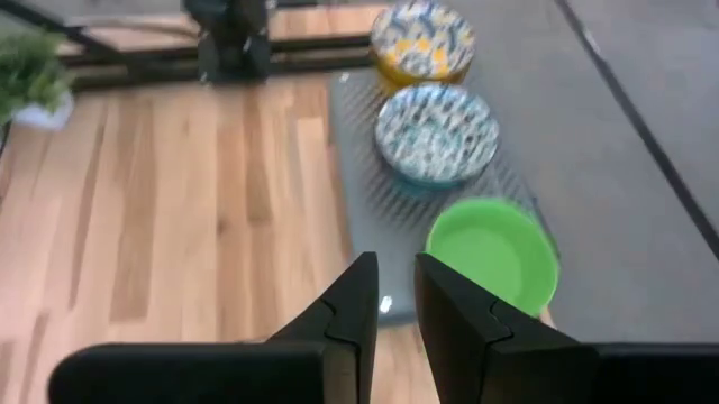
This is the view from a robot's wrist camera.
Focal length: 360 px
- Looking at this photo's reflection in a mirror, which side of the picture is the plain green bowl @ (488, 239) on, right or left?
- left
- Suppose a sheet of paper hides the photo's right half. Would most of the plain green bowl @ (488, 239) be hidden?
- yes
